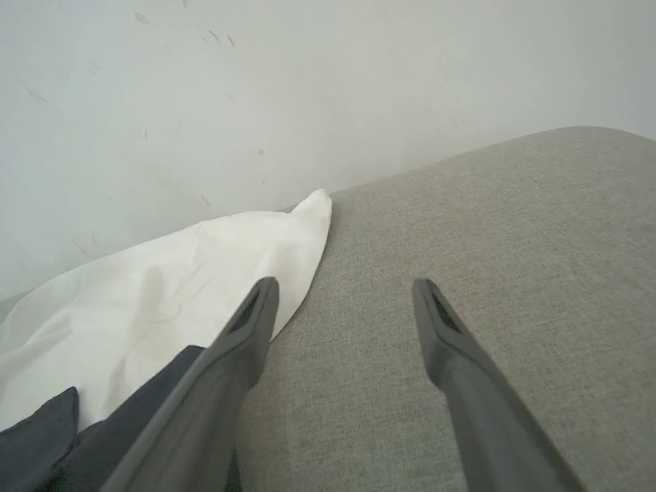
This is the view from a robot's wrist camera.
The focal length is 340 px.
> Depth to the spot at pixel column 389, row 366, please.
17.8 centimeters
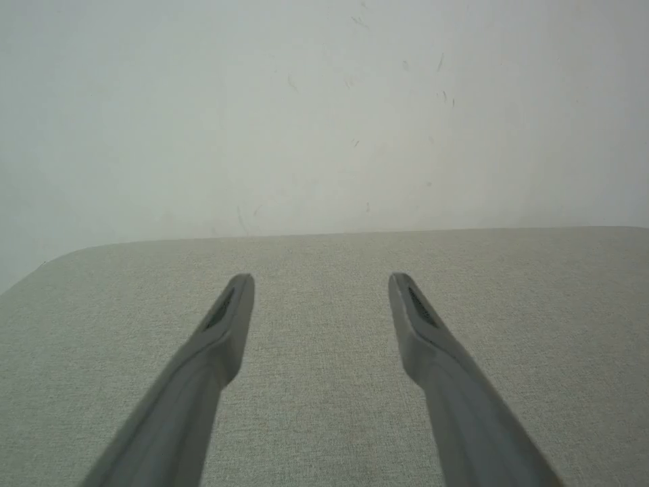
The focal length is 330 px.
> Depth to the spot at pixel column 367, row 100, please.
58.8 centimeters
